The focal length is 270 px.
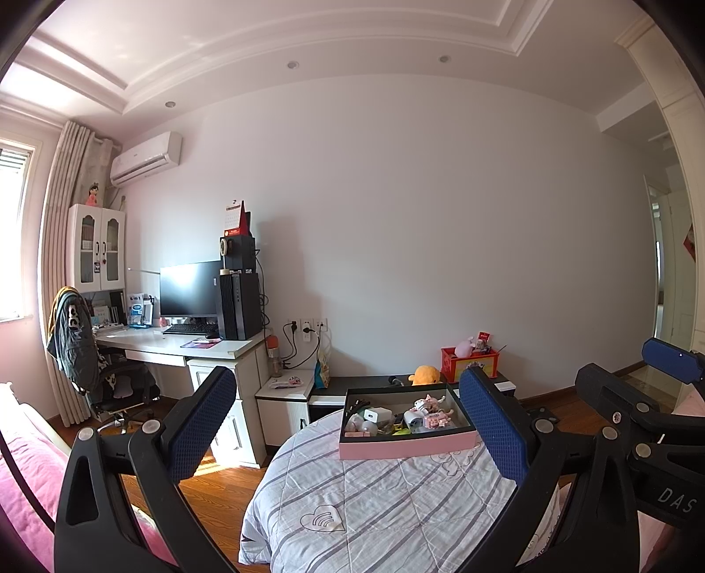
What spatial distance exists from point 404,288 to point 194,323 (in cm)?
144.2

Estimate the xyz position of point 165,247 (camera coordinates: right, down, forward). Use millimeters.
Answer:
(-1414, -338, 1769)

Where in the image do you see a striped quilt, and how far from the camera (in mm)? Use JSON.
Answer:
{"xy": [374, 498], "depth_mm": 348}

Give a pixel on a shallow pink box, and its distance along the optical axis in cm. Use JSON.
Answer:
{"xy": [405, 445], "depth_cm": 45.7}

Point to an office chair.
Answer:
[102,366]

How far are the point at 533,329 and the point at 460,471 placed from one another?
1665 millimetres

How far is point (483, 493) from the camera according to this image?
313mm

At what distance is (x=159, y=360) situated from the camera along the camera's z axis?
1.214m

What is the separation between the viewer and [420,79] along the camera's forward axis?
1.565 m

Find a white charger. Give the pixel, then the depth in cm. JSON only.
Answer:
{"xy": [379, 414], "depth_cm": 53.8}

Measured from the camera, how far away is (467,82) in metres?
1.532

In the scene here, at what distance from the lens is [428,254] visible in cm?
163.9

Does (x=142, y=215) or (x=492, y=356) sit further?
(x=142, y=215)

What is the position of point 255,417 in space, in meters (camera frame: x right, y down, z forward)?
(-0.500, 0.700, 1.324)

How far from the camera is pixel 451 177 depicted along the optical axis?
1605mm

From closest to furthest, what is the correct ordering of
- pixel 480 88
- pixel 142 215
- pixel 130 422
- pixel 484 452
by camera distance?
pixel 484 452 → pixel 130 422 → pixel 480 88 → pixel 142 215

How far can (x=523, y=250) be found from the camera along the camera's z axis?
5.209 feet

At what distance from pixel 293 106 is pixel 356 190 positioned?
0.853 m

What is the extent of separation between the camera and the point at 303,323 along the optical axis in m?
1.704

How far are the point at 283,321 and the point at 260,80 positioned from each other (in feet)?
5.944

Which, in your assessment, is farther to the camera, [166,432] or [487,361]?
[487,361]
